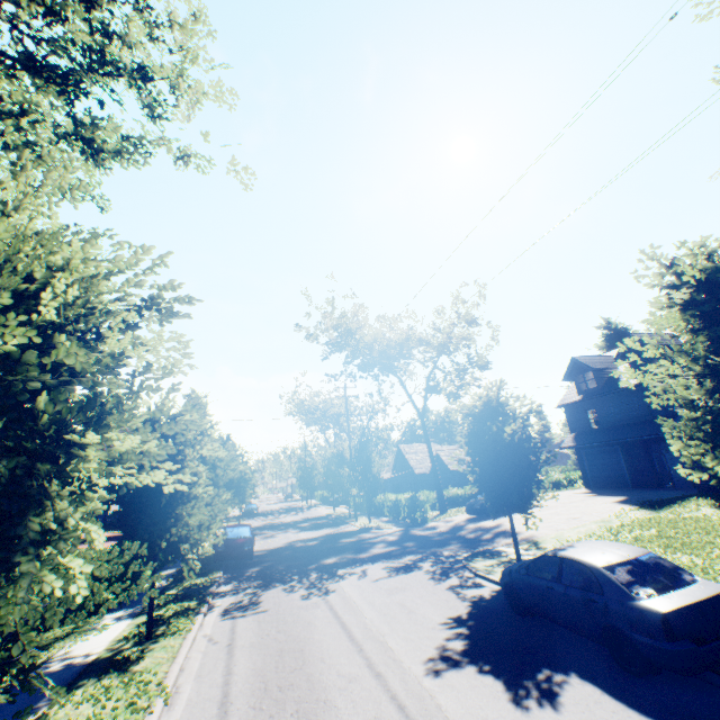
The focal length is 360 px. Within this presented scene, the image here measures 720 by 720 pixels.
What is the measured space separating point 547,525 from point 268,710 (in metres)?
16.7

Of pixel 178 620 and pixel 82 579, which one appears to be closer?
pixel 82 579

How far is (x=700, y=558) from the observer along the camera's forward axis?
11.3 m

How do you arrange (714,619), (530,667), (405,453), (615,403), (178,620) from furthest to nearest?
1. (405,453)
2. (615,403)
3. (178,620)
4. (530,667)
5. (714,619)

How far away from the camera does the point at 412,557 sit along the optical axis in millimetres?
15734

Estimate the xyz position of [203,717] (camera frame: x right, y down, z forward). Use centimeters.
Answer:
(-262, 596, 601)

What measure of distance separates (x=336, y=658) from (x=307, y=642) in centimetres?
121

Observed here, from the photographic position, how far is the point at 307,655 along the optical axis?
306 inches

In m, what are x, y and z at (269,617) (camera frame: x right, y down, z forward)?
(-2.60, 7.37, 10.33)

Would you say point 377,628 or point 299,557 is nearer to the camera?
point 377,628

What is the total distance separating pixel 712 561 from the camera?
10.9 metres

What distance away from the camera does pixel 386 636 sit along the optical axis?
831cm

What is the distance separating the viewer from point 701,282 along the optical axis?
6156 mm

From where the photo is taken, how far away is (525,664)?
6.59 metres

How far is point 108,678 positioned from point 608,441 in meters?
30.0

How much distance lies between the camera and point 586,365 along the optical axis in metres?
28.8

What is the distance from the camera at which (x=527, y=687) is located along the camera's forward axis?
5895 millimetres

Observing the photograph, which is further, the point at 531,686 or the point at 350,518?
the point at 350,518

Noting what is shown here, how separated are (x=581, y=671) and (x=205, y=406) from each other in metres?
39.2

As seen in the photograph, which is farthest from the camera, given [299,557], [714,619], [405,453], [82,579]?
[405,453]

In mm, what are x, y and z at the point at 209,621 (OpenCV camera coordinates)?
(-4371, 7612, 10477)

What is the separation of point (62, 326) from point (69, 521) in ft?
6.11

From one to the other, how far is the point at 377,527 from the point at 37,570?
85.0ft
